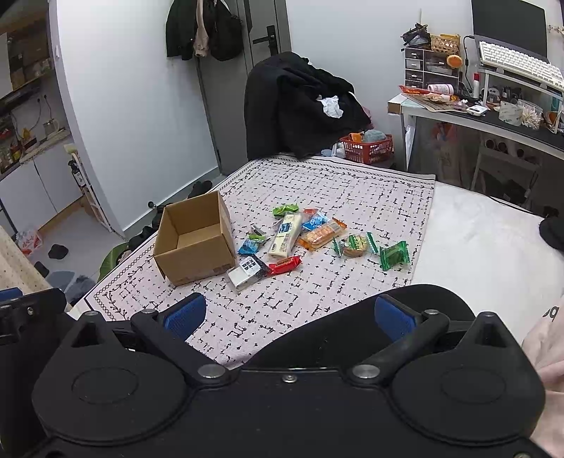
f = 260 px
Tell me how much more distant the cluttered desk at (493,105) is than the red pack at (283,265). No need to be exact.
13 centimetres

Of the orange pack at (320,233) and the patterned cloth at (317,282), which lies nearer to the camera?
the patterned cloth

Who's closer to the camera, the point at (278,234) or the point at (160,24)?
the point at (278,234)

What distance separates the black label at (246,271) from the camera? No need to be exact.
50 centimetres

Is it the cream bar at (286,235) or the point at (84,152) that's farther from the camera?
the point at (84,152)

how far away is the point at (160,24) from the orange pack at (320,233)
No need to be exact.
168 centimetres

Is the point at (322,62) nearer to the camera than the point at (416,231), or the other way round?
the point at (416,231)

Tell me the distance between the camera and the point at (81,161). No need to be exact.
120 centimetres

